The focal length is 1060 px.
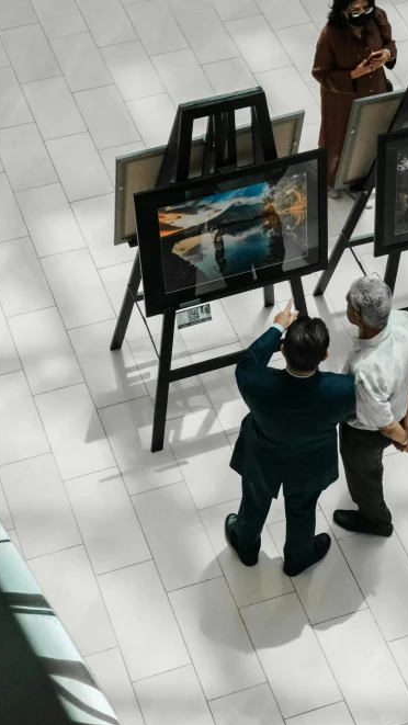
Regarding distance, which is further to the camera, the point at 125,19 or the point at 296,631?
the point at 125,19

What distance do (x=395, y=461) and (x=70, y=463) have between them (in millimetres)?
1603

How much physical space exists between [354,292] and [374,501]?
1.18 meters

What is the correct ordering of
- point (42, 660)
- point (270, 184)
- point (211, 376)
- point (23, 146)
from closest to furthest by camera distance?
point (42, 660) → point (270, 184) → point (211, 376) → point (23, 146)

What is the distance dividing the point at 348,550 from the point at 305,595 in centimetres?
31

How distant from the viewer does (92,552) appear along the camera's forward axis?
195 inches

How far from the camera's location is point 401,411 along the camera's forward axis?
175 inches

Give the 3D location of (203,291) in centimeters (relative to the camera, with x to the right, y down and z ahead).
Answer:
(0, -32, 480)

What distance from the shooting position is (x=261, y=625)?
4.74m

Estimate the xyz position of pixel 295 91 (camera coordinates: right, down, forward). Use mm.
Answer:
(600, -1775, 6948)

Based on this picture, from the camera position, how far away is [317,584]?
16.0ft

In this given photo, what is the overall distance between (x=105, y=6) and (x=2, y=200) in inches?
78.7

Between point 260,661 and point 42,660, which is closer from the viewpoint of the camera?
point 42,660

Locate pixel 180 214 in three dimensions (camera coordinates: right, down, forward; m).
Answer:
(-0.10, -0.63, 4.51)

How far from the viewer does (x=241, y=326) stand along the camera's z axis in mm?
5791

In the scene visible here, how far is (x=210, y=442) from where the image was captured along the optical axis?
17.5ft

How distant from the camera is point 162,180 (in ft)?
15.3

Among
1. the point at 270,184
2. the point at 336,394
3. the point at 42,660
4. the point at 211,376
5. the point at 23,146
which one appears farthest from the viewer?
the point at 23,146

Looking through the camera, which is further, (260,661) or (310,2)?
(310,2)

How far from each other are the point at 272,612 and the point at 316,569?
0.99 feet

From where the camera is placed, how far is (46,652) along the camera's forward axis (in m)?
3.13

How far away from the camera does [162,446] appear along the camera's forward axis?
17.4 ft

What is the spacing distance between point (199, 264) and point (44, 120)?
256 cm
